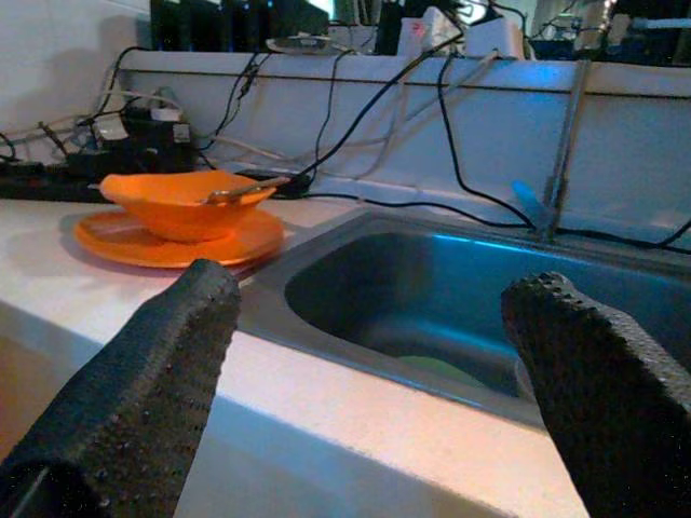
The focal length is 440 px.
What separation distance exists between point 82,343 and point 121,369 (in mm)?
293

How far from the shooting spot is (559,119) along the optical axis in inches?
22.95

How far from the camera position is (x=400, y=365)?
29.2 cm

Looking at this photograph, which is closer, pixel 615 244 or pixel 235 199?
pixel 235 199

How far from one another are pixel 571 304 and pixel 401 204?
65.5 centimetres

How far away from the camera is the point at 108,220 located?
0.514m

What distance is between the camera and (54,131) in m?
0.844

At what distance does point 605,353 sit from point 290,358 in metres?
0.244

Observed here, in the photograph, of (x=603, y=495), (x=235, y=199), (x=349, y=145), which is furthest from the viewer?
(x=349, y=145)

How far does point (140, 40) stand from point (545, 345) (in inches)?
44.17

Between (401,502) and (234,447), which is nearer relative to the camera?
(401,502)

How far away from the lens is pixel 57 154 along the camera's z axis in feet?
2.809

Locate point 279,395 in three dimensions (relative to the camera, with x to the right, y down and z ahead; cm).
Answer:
(-4.0, 8.5, 25.9)

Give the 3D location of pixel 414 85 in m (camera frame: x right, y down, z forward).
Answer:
(0.102, -0.251, 0.651)

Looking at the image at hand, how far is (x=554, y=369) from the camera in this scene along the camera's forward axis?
0.084 meters

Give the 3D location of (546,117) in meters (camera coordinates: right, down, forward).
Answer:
(0.273, -0.185, 0.589)

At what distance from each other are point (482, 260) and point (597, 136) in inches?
8.85

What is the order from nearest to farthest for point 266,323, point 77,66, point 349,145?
point 266,323 < point 349,145 < point 77,66

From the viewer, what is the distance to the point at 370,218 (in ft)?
2.164

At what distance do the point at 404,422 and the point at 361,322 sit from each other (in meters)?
0.369

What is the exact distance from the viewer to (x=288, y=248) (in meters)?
0.510

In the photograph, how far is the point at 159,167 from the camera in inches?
31.70

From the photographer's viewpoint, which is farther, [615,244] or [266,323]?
[615,244]
